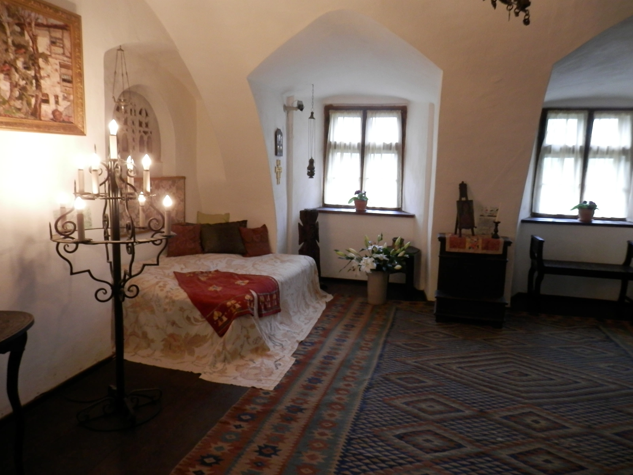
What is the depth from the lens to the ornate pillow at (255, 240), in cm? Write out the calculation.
Opposite edges: (253, 228), (257, 256)
Physical span across the view ≈ 32.1 cm
Span in the image = sqrt((257 - 253)^2 + (256 - 228)^2) = 28 px
Focal length ≈ 460 px
Depth = focal length * physical span / span in the image = 460 * 32.1 / 28 = 527.4 cm
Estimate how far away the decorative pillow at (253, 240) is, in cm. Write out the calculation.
Opposite edges: (253, 228), (257, 256)
Physical span across the view ≈ 32.1 cm
Span in the image = sqrt((257 - 253)^2 + (256 - 228)^2) = 28 px
Depth = focal length * physical span / span in the image = 460 * 32.1 / 28 = 527.4 cm
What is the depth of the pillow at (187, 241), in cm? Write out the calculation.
Opposite edges: (166, 251), (202, 251)
Physical span across the view ≈ 40.1 cm
Span in the image = 202 - 166 = 36 px
Depth = focal length * physical span / span in the image = 460 * 40.1 / 36 = 512.4 cm
